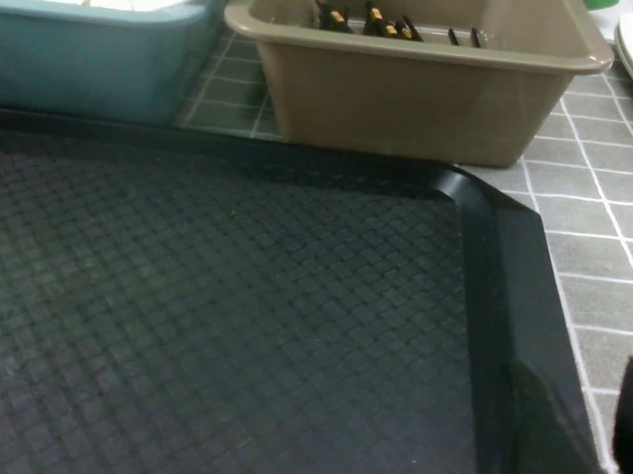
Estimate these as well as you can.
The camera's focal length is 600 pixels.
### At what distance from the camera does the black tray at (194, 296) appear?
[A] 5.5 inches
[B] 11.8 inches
[B]

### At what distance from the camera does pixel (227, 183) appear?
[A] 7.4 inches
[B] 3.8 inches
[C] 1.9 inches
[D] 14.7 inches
[D]

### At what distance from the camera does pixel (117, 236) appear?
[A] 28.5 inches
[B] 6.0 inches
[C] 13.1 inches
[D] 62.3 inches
[C]

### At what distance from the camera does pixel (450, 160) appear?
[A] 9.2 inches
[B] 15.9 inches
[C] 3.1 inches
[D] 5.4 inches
[B]

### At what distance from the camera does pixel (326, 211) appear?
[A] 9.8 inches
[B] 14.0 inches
[B]

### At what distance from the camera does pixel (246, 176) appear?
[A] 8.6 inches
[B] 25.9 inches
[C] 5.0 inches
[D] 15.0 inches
[D]

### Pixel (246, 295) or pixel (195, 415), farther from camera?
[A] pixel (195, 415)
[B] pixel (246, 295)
[B]

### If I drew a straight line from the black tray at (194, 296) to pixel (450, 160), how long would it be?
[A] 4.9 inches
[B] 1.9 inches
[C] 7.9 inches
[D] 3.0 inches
[C]

